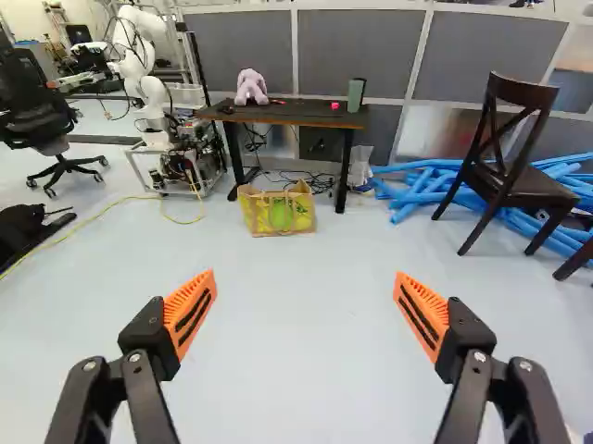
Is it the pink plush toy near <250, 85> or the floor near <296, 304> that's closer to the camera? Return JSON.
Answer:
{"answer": "floor"}
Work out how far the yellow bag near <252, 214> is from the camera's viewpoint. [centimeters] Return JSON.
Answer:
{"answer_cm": 146.6}
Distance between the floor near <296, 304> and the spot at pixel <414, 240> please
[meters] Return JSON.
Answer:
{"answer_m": 0.911}
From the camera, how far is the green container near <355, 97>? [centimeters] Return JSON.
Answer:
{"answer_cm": 140.0}
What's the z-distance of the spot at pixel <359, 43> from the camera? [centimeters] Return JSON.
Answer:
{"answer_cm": 153.6}
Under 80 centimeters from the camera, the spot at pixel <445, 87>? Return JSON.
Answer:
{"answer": false}
